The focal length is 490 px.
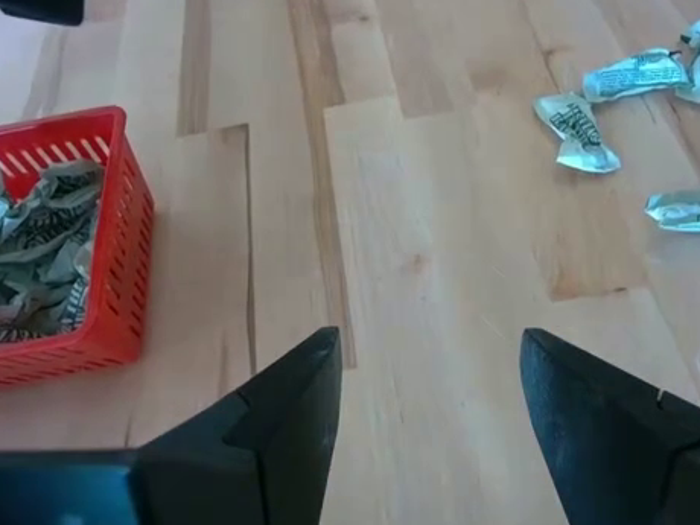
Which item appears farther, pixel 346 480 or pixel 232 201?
pixel 232 201

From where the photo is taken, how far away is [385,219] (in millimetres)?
241

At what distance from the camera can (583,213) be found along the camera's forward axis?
0.225 metres

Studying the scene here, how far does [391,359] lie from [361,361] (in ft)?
0.042

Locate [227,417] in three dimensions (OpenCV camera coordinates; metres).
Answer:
(-0.016, 0.021, 0.067)

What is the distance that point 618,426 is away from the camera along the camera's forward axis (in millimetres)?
66

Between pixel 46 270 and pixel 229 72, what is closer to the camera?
pixel 46 270

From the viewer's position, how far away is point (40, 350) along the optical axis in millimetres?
177

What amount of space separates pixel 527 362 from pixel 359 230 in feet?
0.489

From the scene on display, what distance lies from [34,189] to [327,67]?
0.169 m

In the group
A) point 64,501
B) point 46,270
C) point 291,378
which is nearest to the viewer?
point 64,501

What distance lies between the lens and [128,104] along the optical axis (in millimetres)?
311

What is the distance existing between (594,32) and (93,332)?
303 millimetres

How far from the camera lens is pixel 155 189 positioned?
0.901 feet

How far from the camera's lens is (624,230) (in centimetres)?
21.7

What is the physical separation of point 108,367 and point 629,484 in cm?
21.6

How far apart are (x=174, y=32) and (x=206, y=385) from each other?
24.8 cm

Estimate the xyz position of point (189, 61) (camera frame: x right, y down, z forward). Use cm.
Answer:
(-10.2, -12.9, 32.3)

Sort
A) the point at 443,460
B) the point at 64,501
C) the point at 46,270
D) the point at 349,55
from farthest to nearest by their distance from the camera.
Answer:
the point at 349,55 > the point at 46,270 > the point at 443,460 > the point at 64,501

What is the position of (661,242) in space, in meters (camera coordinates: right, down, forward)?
(0.141, -0.009, 0.211)

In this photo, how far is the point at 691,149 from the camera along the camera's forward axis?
231 millimetres

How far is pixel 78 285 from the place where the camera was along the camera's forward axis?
19.8cm

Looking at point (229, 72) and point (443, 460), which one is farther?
point (229, 72)
